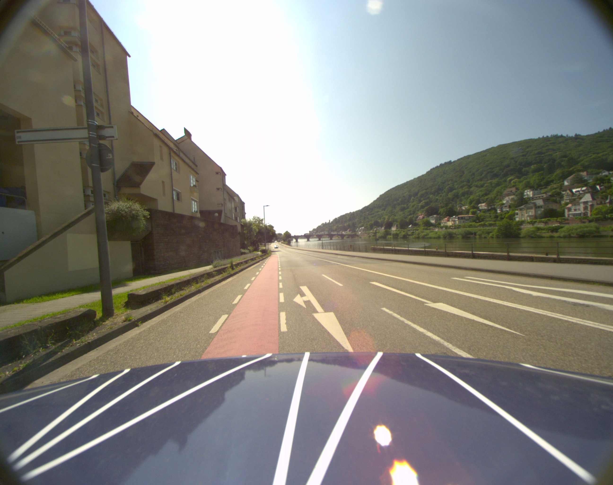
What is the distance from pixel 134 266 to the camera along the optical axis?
11.0 meters

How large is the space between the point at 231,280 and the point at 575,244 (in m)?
16.1

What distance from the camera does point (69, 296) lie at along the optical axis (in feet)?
22.5

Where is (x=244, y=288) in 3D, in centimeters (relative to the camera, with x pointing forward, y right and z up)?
(855, -252, -174)

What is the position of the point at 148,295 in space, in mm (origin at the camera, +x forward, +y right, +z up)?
(5759, -4250, -1344)

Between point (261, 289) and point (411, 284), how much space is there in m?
5.85

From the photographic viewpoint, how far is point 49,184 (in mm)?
7818

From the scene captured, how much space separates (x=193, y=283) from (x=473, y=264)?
1496 centimetres

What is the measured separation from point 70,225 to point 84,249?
97 cm

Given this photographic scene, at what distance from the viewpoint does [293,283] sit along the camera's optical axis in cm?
945

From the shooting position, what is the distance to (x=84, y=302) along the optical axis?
6.19 metres

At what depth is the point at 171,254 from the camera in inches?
524

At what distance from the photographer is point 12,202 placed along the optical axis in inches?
290

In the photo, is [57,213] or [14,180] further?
[14,180]

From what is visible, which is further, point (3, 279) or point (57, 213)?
point (57, 213)

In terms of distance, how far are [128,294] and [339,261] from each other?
15.6m

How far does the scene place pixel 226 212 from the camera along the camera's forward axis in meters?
39.5

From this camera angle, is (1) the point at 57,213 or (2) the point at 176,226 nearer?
(1) the point at 57,213

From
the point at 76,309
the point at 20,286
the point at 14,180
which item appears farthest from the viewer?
the point at 14,180

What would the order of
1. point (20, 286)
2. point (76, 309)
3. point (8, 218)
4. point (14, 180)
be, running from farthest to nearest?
point (14, 180) > point (8, 218) > point (20, 286) > point (76, 309)

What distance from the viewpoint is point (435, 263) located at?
14.4 metres

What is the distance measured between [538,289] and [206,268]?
1728cm

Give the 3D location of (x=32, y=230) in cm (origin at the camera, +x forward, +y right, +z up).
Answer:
(722, -921, 50)
